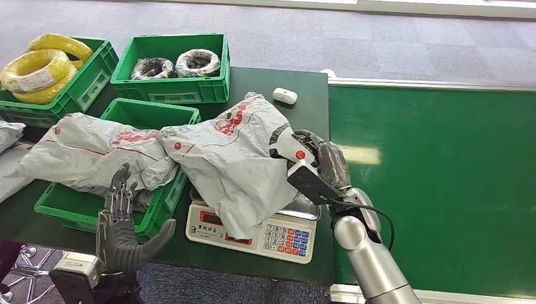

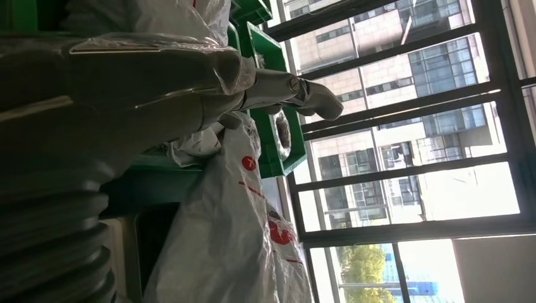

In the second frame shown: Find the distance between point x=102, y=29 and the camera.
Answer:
28.0 cm
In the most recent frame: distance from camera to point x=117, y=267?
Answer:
24.4 cm
